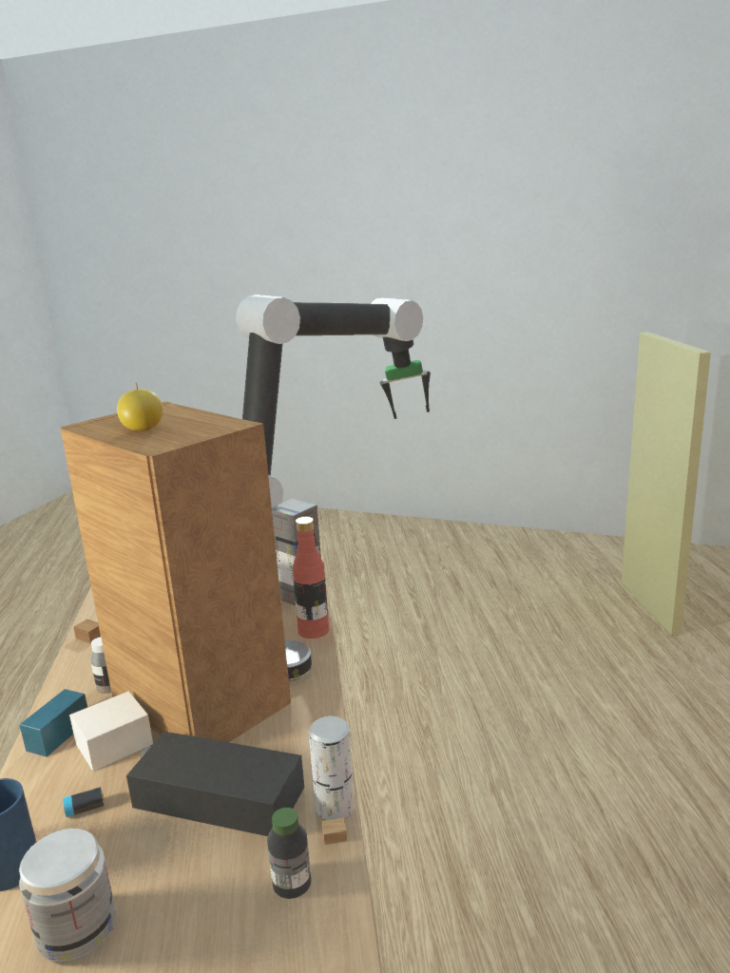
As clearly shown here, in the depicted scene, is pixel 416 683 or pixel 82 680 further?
pixel 416 683

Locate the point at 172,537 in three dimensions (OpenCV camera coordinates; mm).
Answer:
(-258, 68, 1024)

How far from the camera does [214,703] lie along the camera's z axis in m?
1.140

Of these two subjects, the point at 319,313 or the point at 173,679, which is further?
the point at 319,313

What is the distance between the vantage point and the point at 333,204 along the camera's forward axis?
150.79 inches

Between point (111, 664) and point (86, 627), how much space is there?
10.01 inches

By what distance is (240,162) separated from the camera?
392.8 centimetres

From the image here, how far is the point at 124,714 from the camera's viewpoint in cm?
116.7

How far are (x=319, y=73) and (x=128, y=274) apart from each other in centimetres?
155.6

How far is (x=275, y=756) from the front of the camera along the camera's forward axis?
105.7 centimetres

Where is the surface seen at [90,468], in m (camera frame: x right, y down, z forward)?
(-0.395, -0.025, 1.102)

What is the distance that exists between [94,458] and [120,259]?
144.42 inches

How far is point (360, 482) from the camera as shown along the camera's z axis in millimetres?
4314

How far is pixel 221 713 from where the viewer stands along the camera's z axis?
1155mm

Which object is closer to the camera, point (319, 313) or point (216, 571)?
point (216, 571)

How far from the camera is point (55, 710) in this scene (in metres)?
1.193

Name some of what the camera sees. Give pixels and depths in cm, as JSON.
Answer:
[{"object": "can", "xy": [332, 768], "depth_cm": 98.0}]

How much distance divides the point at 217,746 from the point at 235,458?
1.341ft
